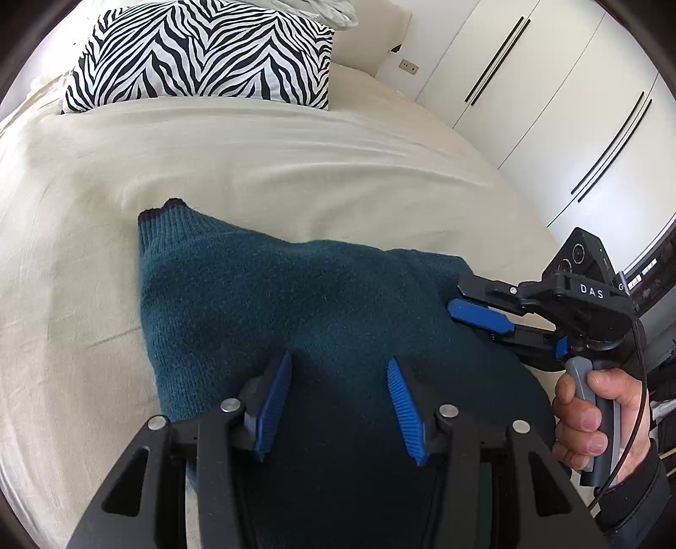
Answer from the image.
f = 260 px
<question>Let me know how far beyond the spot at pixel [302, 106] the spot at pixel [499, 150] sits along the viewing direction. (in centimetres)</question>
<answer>About 86.3 cm.</answer>
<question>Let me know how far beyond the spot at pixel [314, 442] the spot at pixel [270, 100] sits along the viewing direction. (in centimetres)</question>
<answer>About 26.3 cm.</answer>
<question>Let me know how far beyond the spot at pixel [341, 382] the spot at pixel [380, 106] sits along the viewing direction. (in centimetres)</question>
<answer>About 46.0 cm.</answer>
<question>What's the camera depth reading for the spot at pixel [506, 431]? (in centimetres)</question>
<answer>About 6.2 cm.</answer>
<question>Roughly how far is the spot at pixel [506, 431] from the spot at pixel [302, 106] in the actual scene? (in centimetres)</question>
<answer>About 51.3 cm.</answer>
